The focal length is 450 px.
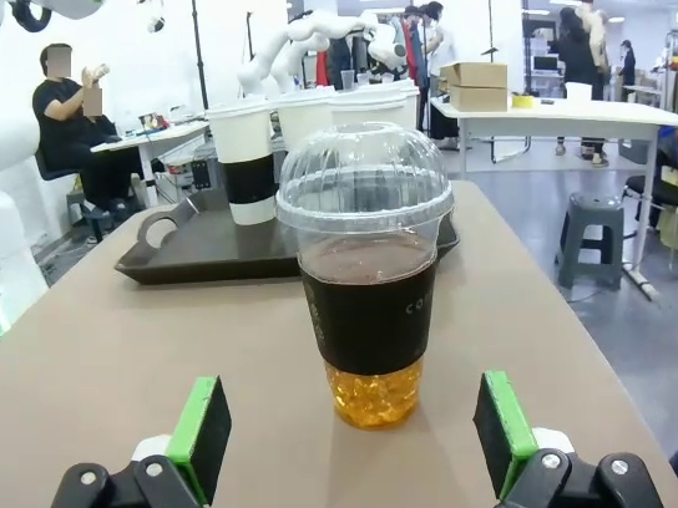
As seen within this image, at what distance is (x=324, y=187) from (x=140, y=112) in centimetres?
256.3

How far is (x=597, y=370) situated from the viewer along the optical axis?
0.284 metres

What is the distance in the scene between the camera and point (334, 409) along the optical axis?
289mm

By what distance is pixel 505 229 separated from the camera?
0.534 meters

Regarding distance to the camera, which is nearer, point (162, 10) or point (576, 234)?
point (576, 234)

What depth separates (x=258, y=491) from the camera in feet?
0.755

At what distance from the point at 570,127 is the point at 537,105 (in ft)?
0.683

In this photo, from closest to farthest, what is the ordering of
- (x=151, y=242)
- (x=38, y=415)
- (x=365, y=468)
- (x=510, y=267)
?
(x=365, y=468) < (x=38, y=415) < (x=510, y=267) < (x=151, y=242)

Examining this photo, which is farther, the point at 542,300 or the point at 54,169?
the point at 54,169

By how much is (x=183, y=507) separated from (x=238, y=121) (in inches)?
20.78

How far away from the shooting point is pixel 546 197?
3166 millimetres

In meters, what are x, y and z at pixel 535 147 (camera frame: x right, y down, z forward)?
(2.165, -1.188, 4.591)

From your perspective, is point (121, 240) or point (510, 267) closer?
point (510, 267)

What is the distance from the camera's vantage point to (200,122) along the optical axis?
2.370 m

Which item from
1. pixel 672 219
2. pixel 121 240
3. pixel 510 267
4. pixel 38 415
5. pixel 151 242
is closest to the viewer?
pixel 38 415

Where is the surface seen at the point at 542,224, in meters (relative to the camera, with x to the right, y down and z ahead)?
(1.313, -0.191, 2.712)

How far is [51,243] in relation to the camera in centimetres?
313.0

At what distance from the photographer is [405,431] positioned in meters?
0.263

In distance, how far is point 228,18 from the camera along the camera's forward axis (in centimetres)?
237.3

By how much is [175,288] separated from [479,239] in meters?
0.349

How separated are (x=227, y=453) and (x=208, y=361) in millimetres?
106

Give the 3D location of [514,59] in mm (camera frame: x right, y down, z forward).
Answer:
(1904, -2153, 4391)

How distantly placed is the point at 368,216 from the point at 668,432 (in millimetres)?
1500
